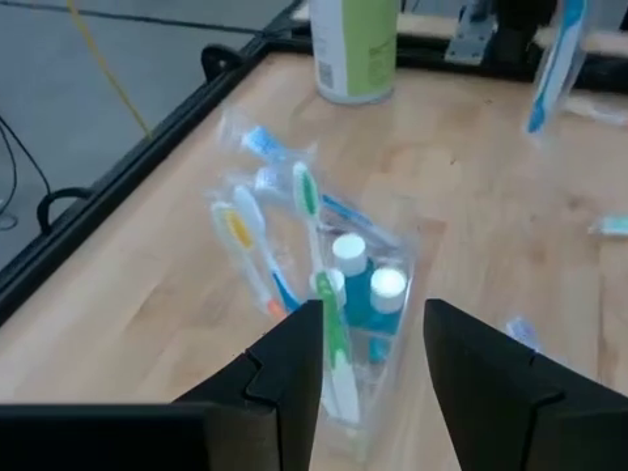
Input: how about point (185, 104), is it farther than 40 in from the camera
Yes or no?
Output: No.
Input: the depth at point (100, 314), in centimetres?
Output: 39.3 cm.
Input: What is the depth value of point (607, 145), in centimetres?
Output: 46.2 cm.
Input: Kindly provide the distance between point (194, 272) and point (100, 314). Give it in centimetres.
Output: 9.0 cm.
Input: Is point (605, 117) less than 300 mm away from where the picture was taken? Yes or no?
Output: No.
